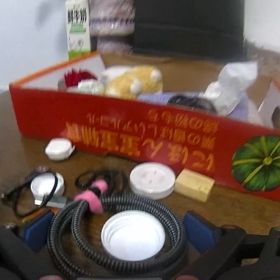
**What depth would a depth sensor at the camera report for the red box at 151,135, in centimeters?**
20.9 cm

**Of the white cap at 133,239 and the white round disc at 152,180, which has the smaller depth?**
the white cap

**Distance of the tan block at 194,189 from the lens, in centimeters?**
19.2 cm

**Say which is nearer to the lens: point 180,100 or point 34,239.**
point 34,239

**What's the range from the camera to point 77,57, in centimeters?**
64.1 cm

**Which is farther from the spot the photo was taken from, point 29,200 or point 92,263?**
point 29,200

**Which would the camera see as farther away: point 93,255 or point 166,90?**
point 166,90

